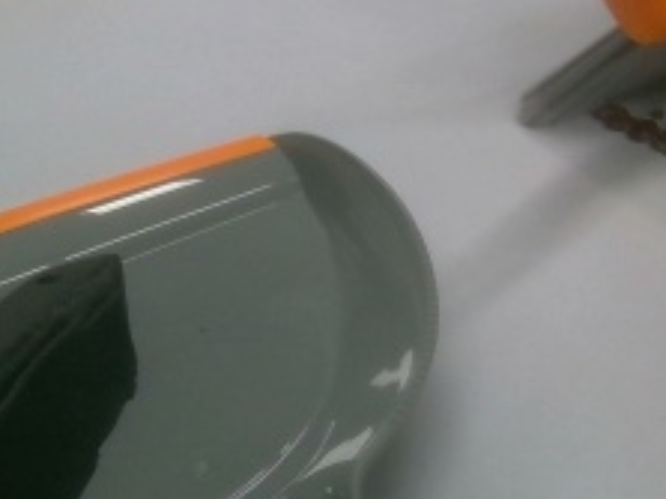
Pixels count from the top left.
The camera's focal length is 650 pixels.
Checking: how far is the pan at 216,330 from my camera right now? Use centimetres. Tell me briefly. Measured from the camera, the pan at 216,330 is 19cm away.
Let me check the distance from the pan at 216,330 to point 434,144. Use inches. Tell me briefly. The 3D distance between the pan at 216,330 and point 434,144 comes to 5in.
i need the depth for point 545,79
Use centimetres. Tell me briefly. Point 545,79 is at a depth of 30cm.
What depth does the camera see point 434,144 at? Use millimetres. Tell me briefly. Point 434,144 is at a depth of 272mm.
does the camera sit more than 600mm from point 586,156 No
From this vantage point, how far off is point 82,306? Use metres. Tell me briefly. Point 82,306 lies at roughly 0.08m from the camera.
